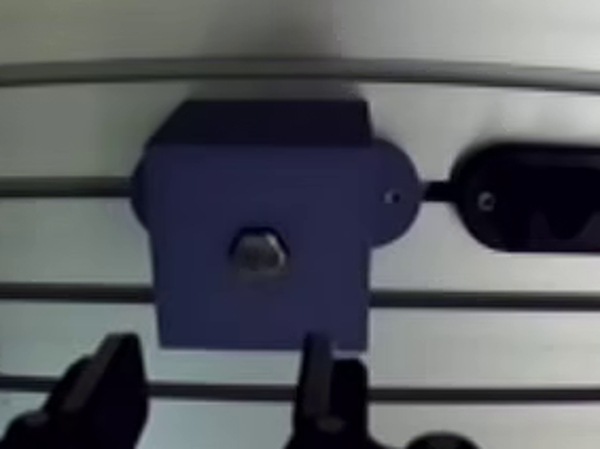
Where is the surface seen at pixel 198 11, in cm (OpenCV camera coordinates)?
(-4.1, -8.4, 31.3)

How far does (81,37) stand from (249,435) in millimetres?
201

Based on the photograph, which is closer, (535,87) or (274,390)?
(535,87)

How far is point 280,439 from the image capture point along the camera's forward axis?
0.384 metres

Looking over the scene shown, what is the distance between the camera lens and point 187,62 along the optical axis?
1.071ft

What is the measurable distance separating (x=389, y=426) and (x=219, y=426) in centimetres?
8.1

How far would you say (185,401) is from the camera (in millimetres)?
380

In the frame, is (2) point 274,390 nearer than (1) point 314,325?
No

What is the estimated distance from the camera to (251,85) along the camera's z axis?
324 millimetres

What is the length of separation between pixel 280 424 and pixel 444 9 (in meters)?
0.205

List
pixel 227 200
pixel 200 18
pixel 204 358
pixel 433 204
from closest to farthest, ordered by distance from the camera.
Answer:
1. pixel 227 200
2. pixel 200 18
3. pixel 433 204
4. pixel 204 358

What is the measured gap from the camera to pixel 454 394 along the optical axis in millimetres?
375

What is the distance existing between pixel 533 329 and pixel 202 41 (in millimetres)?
191

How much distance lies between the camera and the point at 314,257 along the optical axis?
27.2cm

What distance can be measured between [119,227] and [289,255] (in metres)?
0.107

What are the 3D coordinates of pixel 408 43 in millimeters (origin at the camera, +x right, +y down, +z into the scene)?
(42, -72, 313)

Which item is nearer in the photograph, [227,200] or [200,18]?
[227,200]

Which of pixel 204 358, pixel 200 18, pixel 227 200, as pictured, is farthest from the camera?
pixel 204 358

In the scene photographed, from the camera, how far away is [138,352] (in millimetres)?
175

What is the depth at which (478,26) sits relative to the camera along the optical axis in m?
0.309

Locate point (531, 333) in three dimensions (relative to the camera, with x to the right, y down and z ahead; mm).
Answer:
(104, 49, 356)

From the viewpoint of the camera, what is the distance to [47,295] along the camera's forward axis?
0.366 meters

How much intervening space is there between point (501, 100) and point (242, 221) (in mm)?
122
